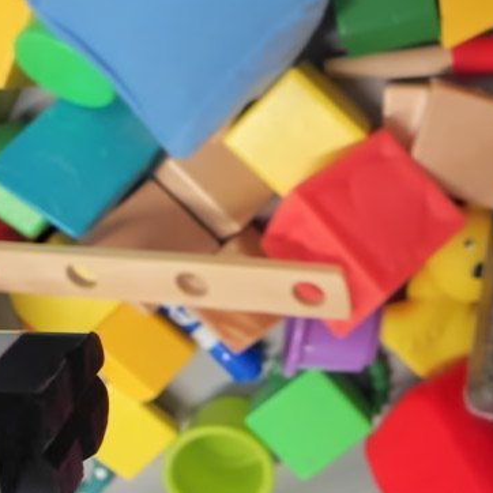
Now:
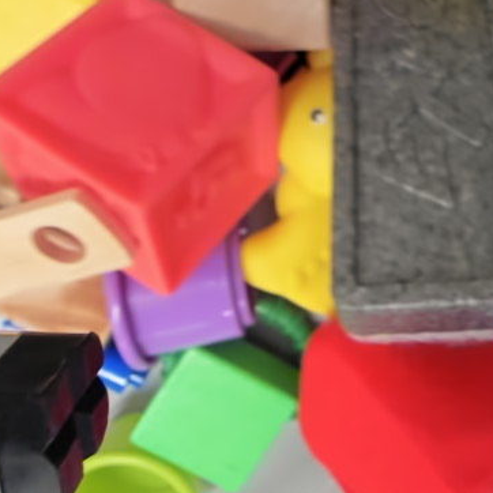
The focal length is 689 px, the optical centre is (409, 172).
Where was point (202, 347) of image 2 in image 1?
[324, 371]
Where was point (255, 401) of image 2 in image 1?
[344, 418]
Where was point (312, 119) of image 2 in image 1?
[464, 245]
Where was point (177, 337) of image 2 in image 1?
[325, 363]
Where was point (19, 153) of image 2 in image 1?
[299, 227]
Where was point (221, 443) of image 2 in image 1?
[308, 441]
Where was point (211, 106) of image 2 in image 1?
[426, 233]
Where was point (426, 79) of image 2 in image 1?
out of view
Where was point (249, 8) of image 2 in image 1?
[458, 170]
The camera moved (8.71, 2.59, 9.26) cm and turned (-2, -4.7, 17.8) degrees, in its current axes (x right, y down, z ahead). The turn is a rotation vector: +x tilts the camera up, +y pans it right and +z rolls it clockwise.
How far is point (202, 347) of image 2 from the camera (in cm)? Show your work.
In image 1: (324, 371)
Lens distortion: small
Without the rotation = (324, 371) rotated by (2, 4.7, -17.8) degrees = (441, 353)
Parallax in x = 441 − 202 = 239 px
Pixels from centre = 441 − 409 = 32 px
Depth = (focal length × move right − pixels from centre × move ahead) / parallax = (689 × 8.71 − 32 × 9.26) / 239 = (6001.19 − 296.32) / 239 = 5704.87 / 239 = 23.9 cm
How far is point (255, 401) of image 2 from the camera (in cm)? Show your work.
In image 1: (344, 418)
Lens distortion: small
Without the rotation = (344, 418) rotated by (2, 4.7, -17.8) degrees = (474, 391)
Parallax in x = 474 − 255 = 219 px
Pixels from centre = 474 − 409 = 65 px
Depth = (focal length × move right − pixels from centre × move ahead) / parallax = (689 × 8.71 − 65 × 9.26) / 219 = (6001.19 − 601.9) / 219 = 5399.29 / 219 = 24.7 cm
